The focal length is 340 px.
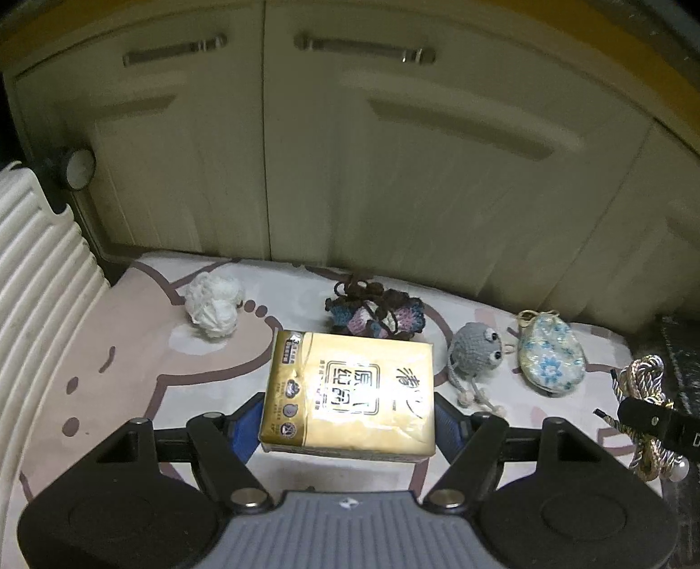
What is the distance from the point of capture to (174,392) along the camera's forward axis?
265 mm

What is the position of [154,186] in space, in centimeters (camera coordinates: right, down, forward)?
(-21.6, -11.5, 31.9)

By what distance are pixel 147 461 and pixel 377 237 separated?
0.31 m

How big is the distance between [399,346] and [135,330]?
0.30 meters

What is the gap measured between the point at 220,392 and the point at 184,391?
3.6 centimetres

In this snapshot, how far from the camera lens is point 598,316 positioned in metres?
0.37

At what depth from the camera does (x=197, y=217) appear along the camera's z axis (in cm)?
35.1

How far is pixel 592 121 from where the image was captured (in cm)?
20.7

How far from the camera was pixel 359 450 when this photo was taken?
114 mm

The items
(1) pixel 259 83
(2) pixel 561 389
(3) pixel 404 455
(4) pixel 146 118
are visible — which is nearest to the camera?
(3) pixel 404 455

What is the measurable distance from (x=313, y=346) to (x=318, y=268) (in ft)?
0.81

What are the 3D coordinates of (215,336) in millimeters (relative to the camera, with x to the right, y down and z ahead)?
(-133, 50, 311)

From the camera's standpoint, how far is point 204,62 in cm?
22.0

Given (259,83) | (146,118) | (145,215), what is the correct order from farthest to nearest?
(145,215)
(146,118)
(259,83)

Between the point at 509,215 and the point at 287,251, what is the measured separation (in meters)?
0.24

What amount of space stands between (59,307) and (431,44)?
433 mm

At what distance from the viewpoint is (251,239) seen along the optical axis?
0.37m

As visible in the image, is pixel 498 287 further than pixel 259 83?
Yes

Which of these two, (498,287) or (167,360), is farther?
(498,287)

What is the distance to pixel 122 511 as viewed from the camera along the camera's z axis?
0.139 ft

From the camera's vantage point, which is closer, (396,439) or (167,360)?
(396,439)

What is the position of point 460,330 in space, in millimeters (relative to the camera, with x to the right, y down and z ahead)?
(108, 44, 315)

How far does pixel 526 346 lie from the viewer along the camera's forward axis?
0.33 m
